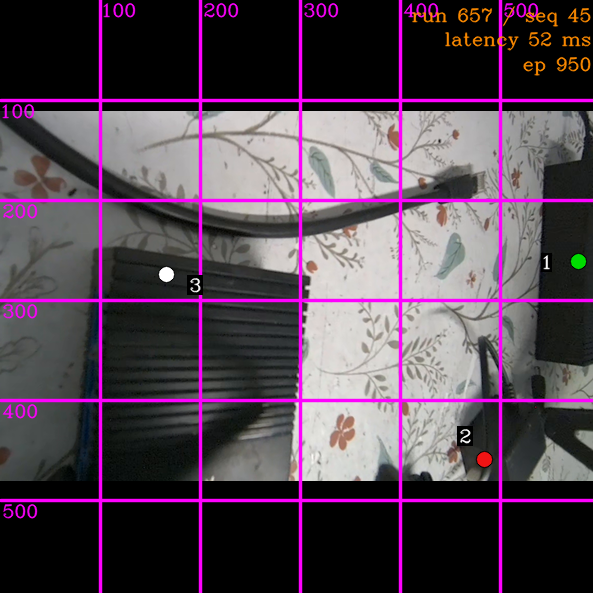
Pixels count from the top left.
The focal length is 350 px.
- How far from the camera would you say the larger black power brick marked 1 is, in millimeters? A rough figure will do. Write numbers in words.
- two hundred ninety-nine millimetres
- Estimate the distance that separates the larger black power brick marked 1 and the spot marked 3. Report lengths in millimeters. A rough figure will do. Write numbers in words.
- three hundred fourteen millimetres
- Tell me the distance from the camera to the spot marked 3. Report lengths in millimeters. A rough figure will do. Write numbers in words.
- eighty-eight millimetres
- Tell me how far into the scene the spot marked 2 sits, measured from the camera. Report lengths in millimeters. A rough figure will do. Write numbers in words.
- two hundred thirty-four millimetres
